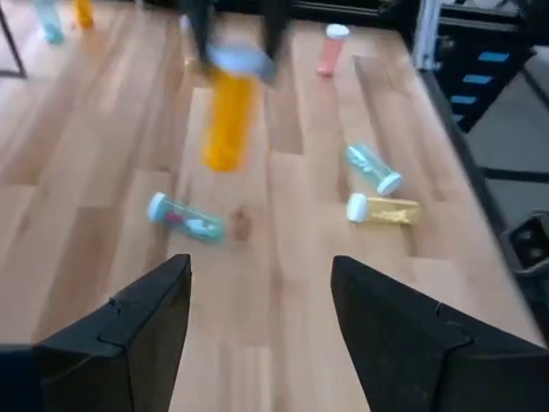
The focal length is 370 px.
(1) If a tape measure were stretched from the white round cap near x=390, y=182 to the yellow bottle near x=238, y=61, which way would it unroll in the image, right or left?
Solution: Left.
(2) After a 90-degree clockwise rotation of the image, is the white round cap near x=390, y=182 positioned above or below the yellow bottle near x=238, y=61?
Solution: Below.
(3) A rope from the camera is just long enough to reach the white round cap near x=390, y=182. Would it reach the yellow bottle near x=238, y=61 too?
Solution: Yes.
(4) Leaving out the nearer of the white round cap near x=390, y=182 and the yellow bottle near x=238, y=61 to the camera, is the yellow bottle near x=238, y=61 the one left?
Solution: No.
